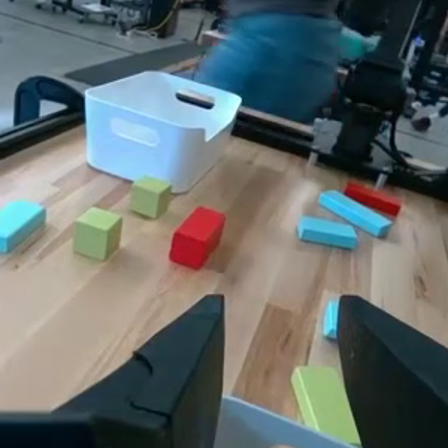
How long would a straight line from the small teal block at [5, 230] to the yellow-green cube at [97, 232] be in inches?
The distance is about 2.8 in.

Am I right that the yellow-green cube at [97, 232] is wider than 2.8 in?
no

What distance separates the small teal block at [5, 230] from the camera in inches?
It's about 14.7 in away.

